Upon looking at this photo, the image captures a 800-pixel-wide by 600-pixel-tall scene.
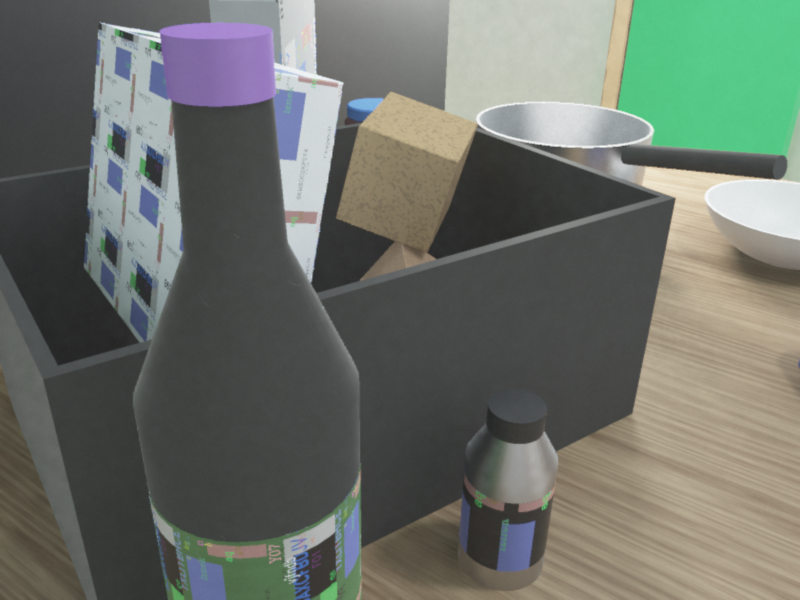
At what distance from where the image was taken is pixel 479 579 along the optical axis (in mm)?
412

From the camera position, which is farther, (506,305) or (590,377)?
(590,377)

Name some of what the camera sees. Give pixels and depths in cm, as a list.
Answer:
- bottle [244,356]: 22.1 cm

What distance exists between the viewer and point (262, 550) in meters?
0.24

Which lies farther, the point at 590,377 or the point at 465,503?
the point at 590,377

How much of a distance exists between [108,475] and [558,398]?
288 mm

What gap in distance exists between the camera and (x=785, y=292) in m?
0.74

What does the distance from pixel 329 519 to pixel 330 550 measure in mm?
14

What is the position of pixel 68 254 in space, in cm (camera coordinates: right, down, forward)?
(-23.3, -3.2, 52.4)

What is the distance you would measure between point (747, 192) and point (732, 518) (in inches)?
21.01

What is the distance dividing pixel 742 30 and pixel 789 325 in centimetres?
260.2

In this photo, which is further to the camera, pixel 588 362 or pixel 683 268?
pixel 683 268

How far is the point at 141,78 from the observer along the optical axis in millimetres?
396

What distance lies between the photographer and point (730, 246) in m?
0.84

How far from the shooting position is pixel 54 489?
0.39 meters

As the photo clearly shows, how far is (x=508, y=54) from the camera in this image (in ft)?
11.23

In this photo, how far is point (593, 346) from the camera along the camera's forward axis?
1.611 ft

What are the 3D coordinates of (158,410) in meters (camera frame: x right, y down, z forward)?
(-0.074, 0.034, 0.229)
